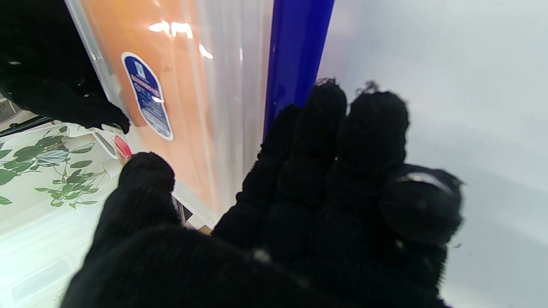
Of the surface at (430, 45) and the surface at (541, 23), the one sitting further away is the surface at (430, 45).
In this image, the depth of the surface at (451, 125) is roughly 0.11 m.
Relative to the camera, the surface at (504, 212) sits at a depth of 0.12 m.
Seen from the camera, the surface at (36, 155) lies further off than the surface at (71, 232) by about 0.14 m.
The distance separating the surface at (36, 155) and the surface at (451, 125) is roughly 1.02 m.
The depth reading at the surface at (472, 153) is 0.11 m.
